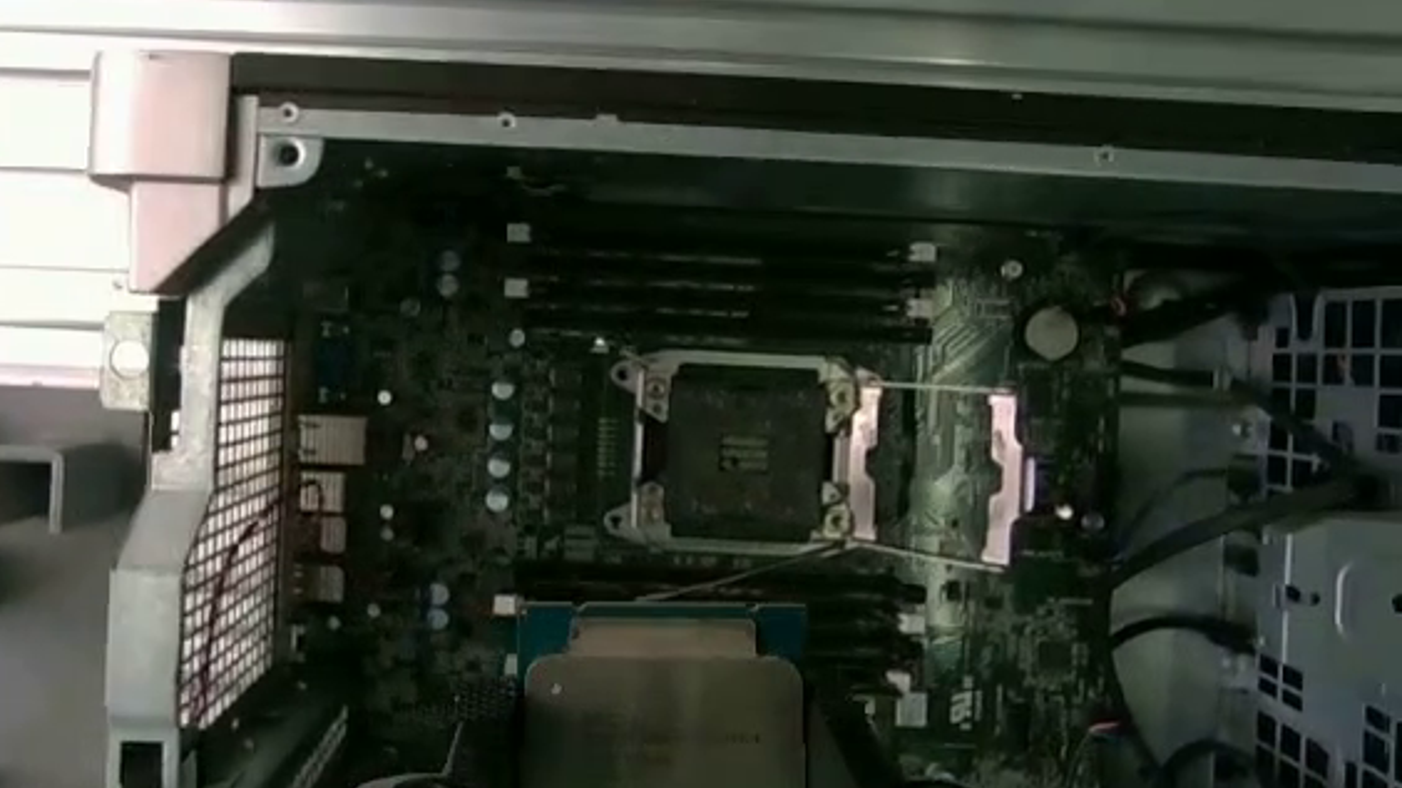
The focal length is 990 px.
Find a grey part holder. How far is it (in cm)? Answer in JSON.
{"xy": [63, 481], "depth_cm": 34.8}
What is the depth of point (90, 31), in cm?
39.5
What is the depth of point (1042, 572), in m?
0.38
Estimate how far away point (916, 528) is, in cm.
36.4
